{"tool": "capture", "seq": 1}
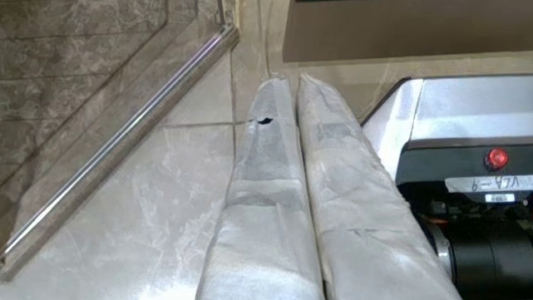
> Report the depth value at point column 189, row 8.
~38.8 inches
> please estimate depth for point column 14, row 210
~34.4 inches
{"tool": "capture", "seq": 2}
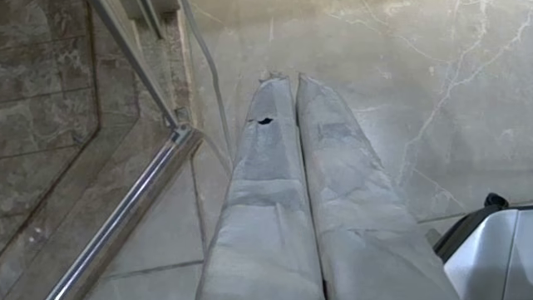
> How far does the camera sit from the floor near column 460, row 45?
~31.4 inches
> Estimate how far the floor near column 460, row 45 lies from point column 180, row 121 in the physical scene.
~16.6 inches
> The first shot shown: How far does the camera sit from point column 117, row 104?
~36.1 inches
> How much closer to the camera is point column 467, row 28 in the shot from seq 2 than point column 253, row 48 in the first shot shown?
7.5 inches
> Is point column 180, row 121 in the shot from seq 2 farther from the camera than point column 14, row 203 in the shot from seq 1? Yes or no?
no
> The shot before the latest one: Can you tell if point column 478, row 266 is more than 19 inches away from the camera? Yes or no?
yes
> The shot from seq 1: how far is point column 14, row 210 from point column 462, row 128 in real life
~27.5 inches
